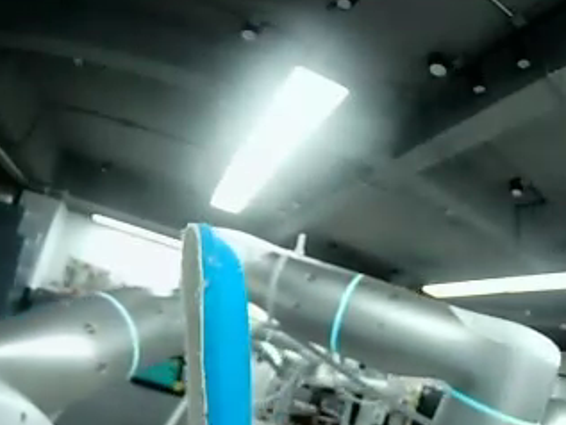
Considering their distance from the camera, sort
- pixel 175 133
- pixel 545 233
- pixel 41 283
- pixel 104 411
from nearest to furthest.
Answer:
pixel 104 411 → pixel 545 233 → pixel 175 133 → pixel 41 283

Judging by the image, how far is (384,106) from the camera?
2.512m

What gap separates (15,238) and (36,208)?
3415 mm

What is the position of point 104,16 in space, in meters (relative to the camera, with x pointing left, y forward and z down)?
(1.211, 2.313, -1.533)

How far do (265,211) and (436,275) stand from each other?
7.341ft

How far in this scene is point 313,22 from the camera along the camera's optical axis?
6.858 feet

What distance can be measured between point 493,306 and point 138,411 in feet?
14.664

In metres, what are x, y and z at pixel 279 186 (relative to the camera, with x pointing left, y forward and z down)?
(0.032, 3.857, -0.265)

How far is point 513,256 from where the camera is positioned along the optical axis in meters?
3.175

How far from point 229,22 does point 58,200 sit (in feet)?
11.481

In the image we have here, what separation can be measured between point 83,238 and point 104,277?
609 millimetres

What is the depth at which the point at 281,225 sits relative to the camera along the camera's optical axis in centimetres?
424.6

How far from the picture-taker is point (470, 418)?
30.9 centimetres

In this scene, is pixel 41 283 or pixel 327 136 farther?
pixel 41 283

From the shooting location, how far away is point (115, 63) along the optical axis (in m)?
2.560

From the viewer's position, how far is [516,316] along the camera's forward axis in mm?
4369

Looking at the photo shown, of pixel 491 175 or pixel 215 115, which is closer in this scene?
pixel 491 175

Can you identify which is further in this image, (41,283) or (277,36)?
(41,283)

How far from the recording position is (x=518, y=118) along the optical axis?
1715mm

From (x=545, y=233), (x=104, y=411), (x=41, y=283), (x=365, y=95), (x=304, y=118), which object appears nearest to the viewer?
(x=104, y=411)

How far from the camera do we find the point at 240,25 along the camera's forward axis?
2265 mm

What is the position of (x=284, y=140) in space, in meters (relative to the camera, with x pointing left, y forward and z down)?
(-0.018, 2.232, -0.433)

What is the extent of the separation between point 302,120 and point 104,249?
3489mm
